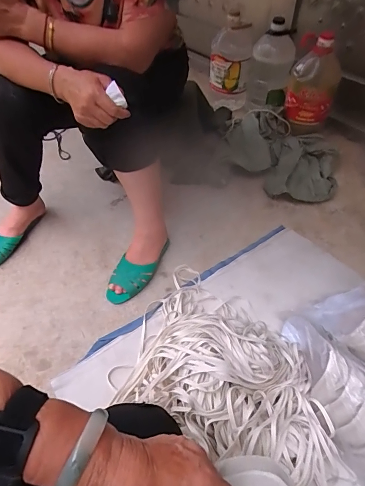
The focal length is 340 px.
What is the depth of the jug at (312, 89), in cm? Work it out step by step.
Endpoints: (330, 31), (296, 134)
Real size ≈ 36.1 cm
Size in the image = sqrt((330 - 296)^2 + (134 - 31)^2) = 108 px
Distance from the camera = focal length * real size / size in the image = 340 * 36.1 / 108 = 113.6 cm
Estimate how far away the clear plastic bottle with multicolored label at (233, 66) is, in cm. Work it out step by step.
Endpoints: (237, 10), (227, 107)
Real size ≈ 37.1 cm
Size in the image = sqrt((237 - 227)^2 + (107 - 10)^2) = 98 px
Distance from the camera = focal length * real size / size in the image = 340 * 37.1 / 98 = 128.7 cm
